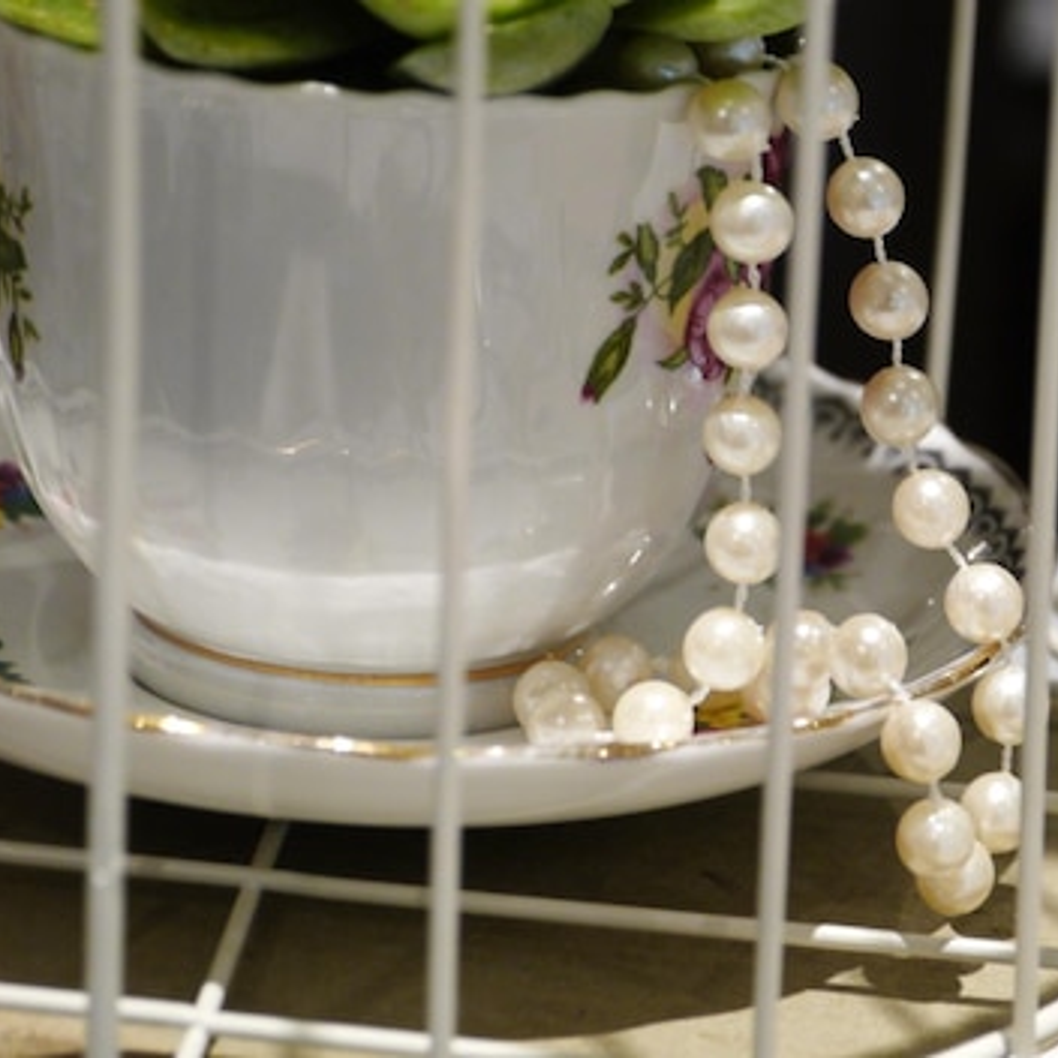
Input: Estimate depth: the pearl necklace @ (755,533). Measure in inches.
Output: 16.0
